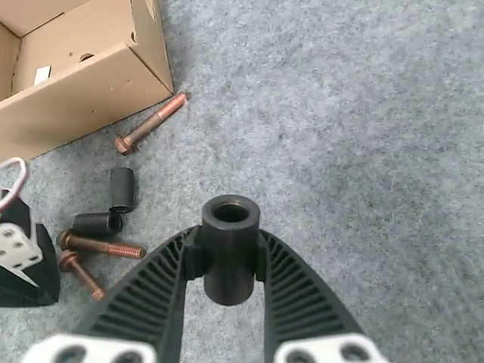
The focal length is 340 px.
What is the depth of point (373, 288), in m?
0.203
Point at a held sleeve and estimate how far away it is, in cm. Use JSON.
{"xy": [229, 262], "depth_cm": 11.5}
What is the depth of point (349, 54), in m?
0.263
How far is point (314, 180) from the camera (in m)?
0.238
